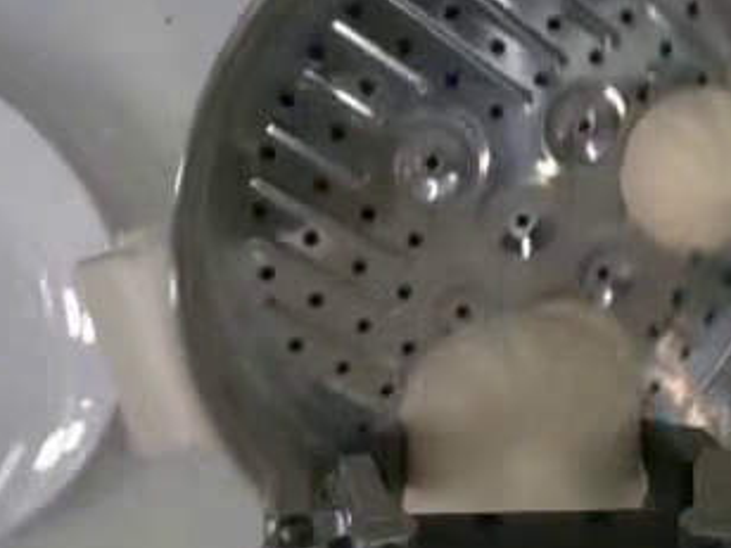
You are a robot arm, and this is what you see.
nearest pick (the surface at (x=516, y=36), the surface at (x=100, y=534)) = the surface at (x=516, y=36)
the surface at (x=717, y=240) ↔ the surface at (x=255, y=105) distance = 20.5cm
point-to-point distance the surface at (x=164, y=447)–the surface at (x=516, y=36) = 22.4cm
range the surface at (x=100, y=534) to the surface at (x=589, y=84) = 42.6cm
depth reading for the surface at (x=589, y=84) = 34.8cm
the surface at (x=164, y=447) depth from viewpoint = 32.4cm
